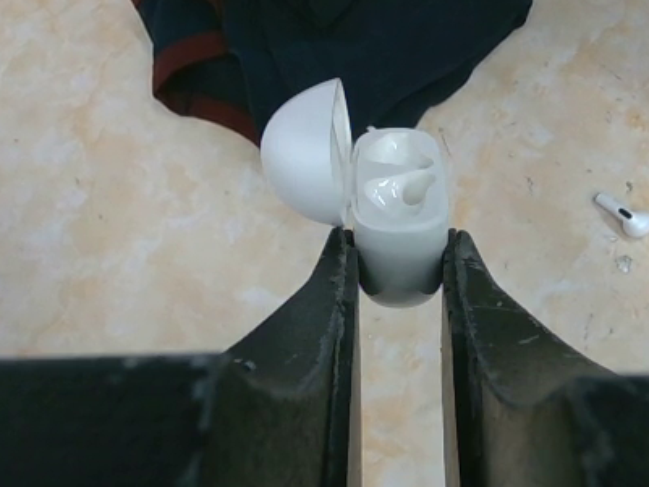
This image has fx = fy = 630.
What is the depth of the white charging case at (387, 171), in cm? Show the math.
Real size: about 2.8 cm
Edges: (331, 224), (428, 135)
Size in pixels = sqrt((428 - 331)^2 + (224 - 135)^2) = 132 px
Distance = focal length * real size / size in pixels = 630 * 2.8 / 132 = 13.4 cm
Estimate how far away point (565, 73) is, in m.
0.378
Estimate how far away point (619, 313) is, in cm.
32.7
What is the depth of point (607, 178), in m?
0.352
